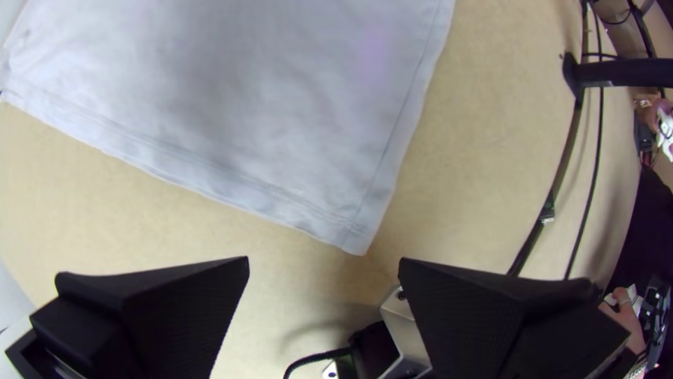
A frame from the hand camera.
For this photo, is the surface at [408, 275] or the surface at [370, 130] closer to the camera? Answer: The surface at [408, 275].
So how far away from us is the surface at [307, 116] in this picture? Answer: 153 mm.
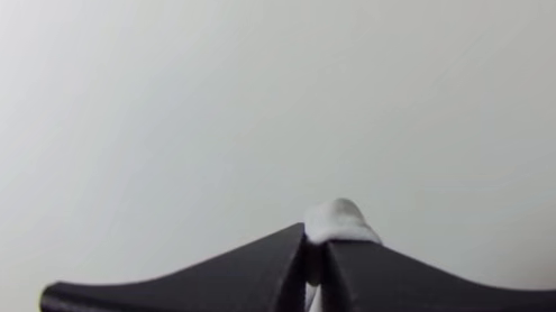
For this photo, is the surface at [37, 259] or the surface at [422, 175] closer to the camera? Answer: The surface at [422, 175].
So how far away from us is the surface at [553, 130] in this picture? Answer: 280 mm.
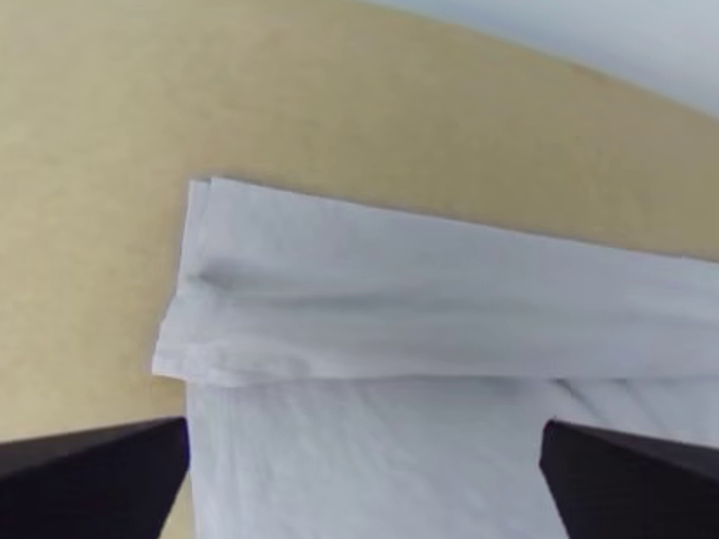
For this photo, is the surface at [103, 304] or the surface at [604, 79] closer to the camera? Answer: The surface at [103, 304].
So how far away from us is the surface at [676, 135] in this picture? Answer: 521 mm.
